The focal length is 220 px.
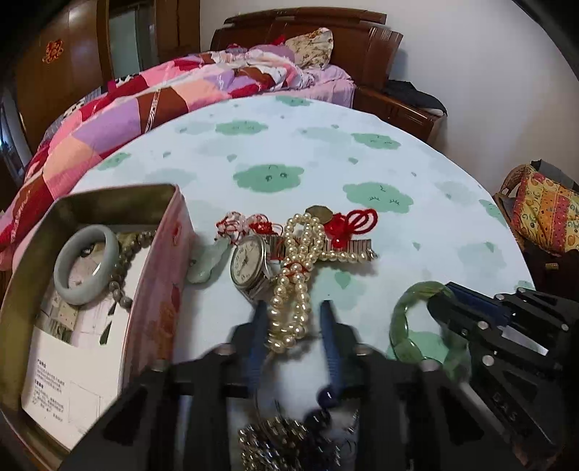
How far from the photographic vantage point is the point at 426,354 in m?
0.11

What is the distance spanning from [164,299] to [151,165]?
19.3 cm

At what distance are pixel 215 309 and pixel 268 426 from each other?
2.98 inches

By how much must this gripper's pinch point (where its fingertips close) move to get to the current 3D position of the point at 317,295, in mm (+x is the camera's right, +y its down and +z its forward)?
(17, -5, 8)

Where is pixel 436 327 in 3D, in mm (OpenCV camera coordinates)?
(101, 54, 124)

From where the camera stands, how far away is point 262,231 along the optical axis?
15.1 cm

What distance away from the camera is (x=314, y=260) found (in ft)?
0.46

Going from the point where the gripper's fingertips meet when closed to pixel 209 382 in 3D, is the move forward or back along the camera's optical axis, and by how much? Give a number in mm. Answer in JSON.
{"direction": "back", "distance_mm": 70}

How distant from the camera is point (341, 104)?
3.577ft

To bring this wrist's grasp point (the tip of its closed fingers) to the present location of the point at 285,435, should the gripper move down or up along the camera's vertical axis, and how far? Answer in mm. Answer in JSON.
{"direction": "down", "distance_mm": 56}

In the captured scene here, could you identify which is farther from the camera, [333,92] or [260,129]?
[333,92]

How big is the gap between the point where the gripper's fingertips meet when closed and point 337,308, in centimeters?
2.9

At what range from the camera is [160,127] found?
26.9cm

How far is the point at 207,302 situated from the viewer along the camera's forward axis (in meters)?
0.13

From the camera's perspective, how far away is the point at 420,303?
0.14 metres

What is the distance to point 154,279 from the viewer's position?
96 mm

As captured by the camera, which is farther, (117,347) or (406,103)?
(406,103)

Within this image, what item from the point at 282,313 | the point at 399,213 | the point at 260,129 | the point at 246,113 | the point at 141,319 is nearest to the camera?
the point at 141,319

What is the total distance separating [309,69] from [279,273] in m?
1.48

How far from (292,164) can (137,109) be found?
700 millimetres

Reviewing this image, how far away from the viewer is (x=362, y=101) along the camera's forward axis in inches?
43.83

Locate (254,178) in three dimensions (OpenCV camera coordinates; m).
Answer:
(-0.036, -0.068, 0.203)

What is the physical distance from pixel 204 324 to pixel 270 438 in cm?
7.6

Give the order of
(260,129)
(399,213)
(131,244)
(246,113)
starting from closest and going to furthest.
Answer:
(131,244), (399,213), (260,129), (246,113)

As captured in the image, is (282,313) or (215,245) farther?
(215,245)

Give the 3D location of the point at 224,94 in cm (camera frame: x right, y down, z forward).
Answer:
(-27.1, -62.4, 70.6)
